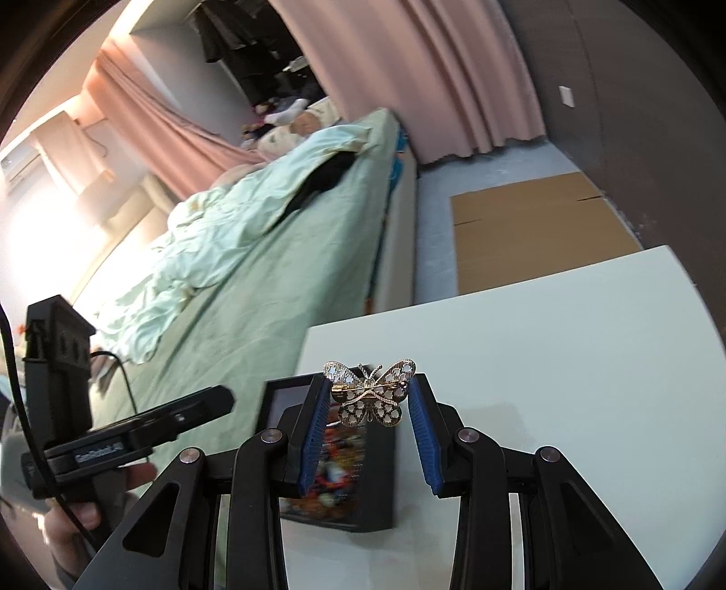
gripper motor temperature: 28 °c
Looking at this photo, is point x=591, y=222 or the box near x=379, y=476 farther from where the picture was taken?

Point x=591, y=222

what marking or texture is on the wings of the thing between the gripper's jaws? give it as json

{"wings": "openwork with sparkly stones"}

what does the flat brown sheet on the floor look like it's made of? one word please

cardboard

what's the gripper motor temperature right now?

the gripper motor is at 28 °c.

Give me the direct distance from the gold butterfly brooch near x=370, y=392 to point x=350, y=248. Give it in meters.

0.401 m

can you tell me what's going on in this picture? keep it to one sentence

a gripper is holding a sparkly butterfly-shaped brooch over a white table with a dark open box on it, with a bed and pink curtains in the background.

